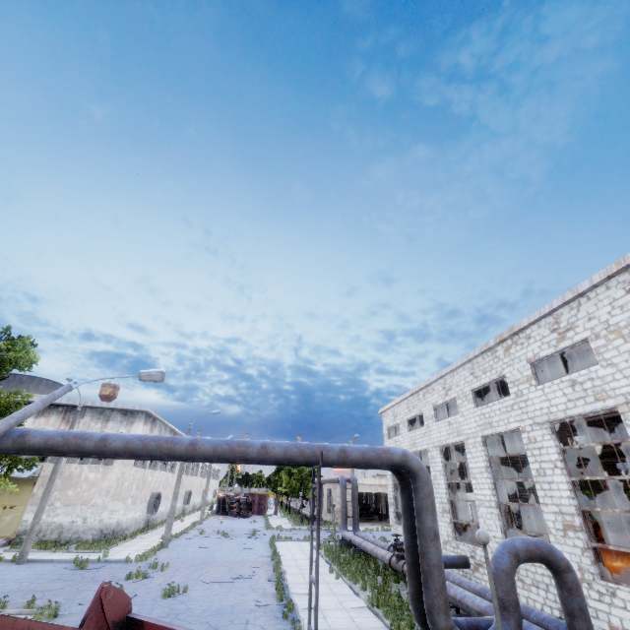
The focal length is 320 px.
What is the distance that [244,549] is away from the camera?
78.7ft

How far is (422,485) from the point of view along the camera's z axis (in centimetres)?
877

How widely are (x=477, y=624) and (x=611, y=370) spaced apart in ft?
29.4

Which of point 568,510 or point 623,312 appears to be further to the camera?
point 568,510

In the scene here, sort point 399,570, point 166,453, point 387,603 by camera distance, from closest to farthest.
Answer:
1. point 166,453
2. point 387,603
3. point 399,570

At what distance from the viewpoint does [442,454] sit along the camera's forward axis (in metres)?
20.6

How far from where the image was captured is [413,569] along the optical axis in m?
8.66

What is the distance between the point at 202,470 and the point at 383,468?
6403 cm

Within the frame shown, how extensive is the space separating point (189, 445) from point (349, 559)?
58.3ft

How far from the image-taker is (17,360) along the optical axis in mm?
13039

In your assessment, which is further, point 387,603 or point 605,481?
point 605,481

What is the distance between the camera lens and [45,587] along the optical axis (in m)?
14.2

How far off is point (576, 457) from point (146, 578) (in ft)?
116

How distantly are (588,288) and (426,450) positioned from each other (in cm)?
1545

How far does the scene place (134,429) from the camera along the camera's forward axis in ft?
90.5

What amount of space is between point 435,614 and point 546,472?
28.0 feet

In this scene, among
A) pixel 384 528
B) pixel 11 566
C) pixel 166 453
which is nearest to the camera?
pixel 166 453

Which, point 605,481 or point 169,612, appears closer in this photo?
point 169,612

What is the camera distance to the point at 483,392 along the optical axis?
23828 mm

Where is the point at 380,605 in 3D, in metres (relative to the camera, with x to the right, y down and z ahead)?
(2.65, 11.80, 12.77)

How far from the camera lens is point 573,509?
458 inches

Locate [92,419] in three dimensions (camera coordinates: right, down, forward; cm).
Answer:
(-1942, 913, 2744)

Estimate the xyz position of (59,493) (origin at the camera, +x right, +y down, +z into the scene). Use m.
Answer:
(-20.02, 14.00, 24.69)
